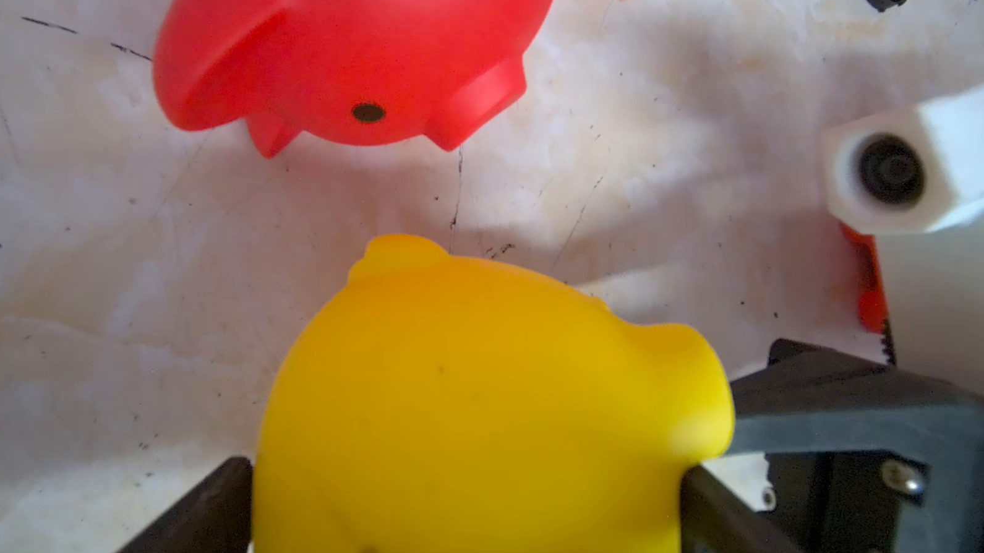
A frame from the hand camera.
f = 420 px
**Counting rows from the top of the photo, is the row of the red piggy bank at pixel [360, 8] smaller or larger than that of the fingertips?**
Smaller.

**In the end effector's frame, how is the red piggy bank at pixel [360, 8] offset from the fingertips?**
0.018 metres left; 0.090 metres up; 0.026 metres forward.

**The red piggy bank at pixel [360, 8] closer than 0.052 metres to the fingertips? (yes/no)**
No.

